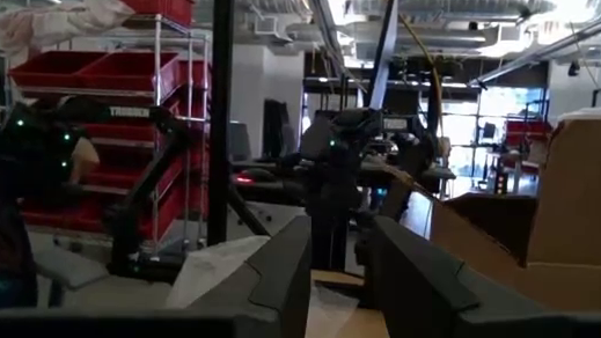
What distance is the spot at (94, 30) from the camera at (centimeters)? about 188.0cm
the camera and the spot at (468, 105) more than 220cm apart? yes
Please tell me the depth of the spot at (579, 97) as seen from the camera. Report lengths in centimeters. about 431.0cm
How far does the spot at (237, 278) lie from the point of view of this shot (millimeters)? about 67mm
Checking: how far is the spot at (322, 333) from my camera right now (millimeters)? about 689mm
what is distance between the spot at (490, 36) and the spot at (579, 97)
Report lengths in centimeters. about 141.4cm
